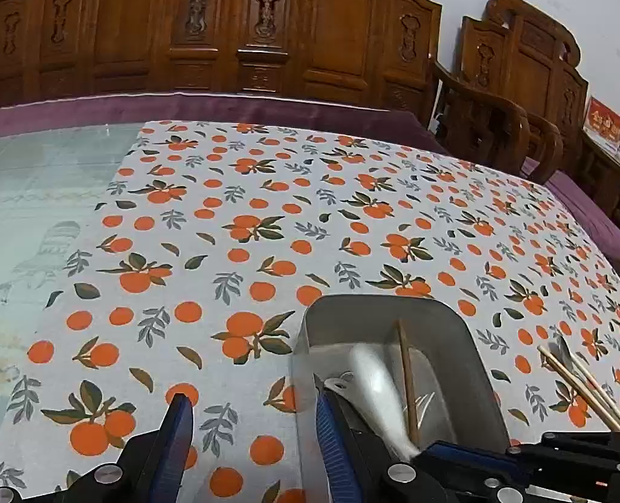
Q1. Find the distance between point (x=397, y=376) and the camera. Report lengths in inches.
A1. I'd say 10 in.

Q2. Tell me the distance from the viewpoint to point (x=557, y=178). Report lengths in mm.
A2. About 1203 mm from the camera.

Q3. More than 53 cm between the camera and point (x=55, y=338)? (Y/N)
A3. N

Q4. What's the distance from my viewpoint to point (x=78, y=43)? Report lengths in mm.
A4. About 953 mm from the camera.

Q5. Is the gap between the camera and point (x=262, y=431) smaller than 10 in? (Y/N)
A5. Y

